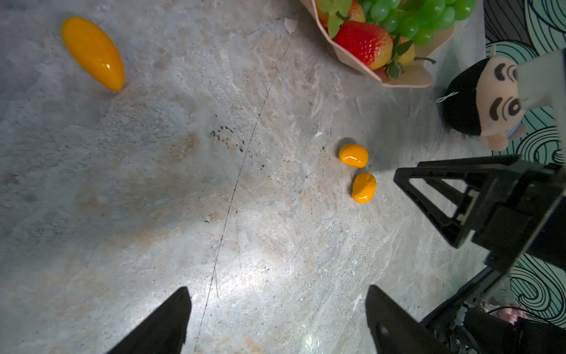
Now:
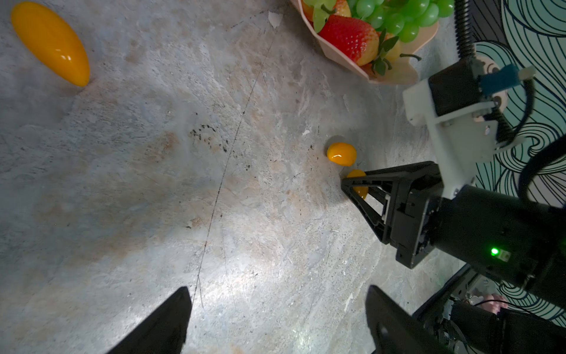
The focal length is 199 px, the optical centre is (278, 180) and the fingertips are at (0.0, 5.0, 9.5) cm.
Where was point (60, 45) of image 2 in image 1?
[101, 54]
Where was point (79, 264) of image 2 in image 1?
[111, 250]
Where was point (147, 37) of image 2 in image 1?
[173, 45]
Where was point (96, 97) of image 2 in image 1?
[128, 101]
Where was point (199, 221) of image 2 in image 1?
[216, 216]
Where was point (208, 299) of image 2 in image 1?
[223, 290]
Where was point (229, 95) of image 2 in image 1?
[246, 98]
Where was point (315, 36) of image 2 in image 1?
[330, 41]
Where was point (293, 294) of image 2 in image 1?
[303, 290]
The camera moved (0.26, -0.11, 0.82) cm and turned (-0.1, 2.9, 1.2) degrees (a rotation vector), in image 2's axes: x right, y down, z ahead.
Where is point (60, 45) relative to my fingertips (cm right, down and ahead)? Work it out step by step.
In image 1: (101, 54)
Lens distortion: small
Corrected for the turn = (101, 54) rotated by (0.1, -2.9, -1.2) degrees = (79, 51)
Shift in x = 79 - 60 = 19 px
Pixels from centre = 79 - 278 = -199 px
Depth = (focal length * move right - pixels from centre * move ahead) / shift = (199 * 0.26 - (-199) * 0.82) / 19 = (51.74 - (-163.18)) / 19 = 214.92 / 19 = 11.3 cm
Right of the camera: about -12.4 cm
Down from the camera: about -7.3 cm
Offset = (right, down, depth) - fingertips = (-12.4, -7.3, 11.3) - (0.0, 5.0, 9.5) = (-12.4, -12.3, 1.8) cm
Between the fingers? no
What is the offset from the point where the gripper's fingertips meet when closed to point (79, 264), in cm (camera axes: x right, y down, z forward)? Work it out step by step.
In image 1: (111, 250)
Lens distortion: small
Corrected for the turn = (111, 250) rotated by (0.1, -2.9, -1.2) degrees = (95, 257)
Shift in x = 95 - 79 = 16 px
Pixels from centre = 95 - 278 = -183 px
Depth = (focal length * move right - pixels from centre * move ahead) / shift = (199 * 0.26 - (-183) * 0.82) / 16 = (51.74 - (-150.06)) / 16 = 201.8 / 16 = 12.6 cm
Right of the camera: about -12.7 cm
Down from the camera: about 5.0 cm
Offset = (right, down, depth) - fingertips = (-12.7, 5.0, 12.6) - (0.0, 5.0, 9.5) = (-12.7, 0.0, 3.1) cm
Between the fingers? no
